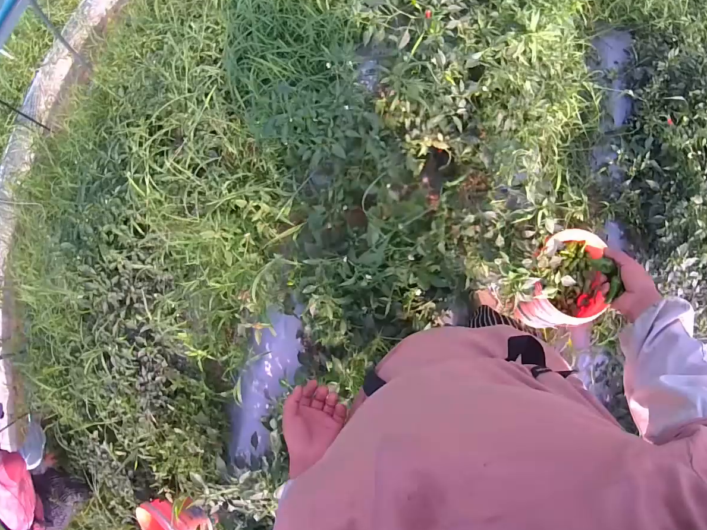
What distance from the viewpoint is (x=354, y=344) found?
0.965 metres

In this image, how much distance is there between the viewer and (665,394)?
252 millimetres

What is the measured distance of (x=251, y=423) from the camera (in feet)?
4.368

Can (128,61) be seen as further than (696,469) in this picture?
Yes

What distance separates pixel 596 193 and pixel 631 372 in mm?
1112

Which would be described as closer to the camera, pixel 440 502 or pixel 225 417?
pixel 440 502

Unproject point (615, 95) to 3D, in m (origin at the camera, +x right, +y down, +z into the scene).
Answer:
(1.140, -0.758, 1.182)

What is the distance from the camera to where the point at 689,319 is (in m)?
0.328

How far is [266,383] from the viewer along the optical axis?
4.314 ft

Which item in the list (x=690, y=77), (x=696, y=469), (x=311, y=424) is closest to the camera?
(x=696, y=469)

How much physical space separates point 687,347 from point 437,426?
0.333 meters

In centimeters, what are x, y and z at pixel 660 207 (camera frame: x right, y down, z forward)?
(112.1, -19.9, 98.2)

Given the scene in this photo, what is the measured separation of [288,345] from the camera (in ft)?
4.475

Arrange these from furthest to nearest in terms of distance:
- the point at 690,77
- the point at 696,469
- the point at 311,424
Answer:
the point at 690,77 → the point at 311,424 → the point at 696,469

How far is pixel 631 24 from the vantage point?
114.5 cm

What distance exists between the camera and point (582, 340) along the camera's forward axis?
1.172 metres

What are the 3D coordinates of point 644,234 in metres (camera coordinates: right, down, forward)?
(1.136, -0.106, 1.098)

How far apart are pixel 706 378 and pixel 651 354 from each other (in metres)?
0.098

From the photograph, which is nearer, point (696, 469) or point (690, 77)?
point (696, 469)

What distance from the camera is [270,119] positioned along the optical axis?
102.4 cm

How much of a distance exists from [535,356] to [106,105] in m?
1.970

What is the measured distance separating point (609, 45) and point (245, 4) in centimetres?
179.8

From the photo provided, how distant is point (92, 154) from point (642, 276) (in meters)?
1.693
